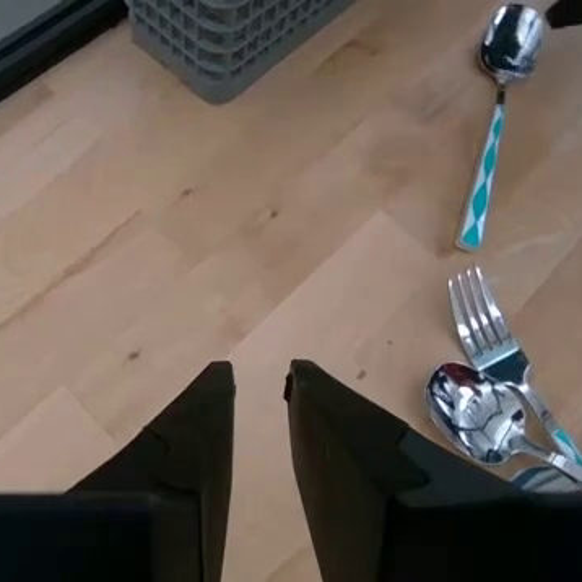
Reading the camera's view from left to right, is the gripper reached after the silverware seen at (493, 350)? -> no
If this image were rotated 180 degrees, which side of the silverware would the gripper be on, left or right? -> right
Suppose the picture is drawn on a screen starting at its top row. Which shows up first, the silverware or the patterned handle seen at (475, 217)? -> the patterned handle
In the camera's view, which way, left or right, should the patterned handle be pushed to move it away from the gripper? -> right
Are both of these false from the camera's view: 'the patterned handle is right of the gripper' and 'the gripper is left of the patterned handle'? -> no
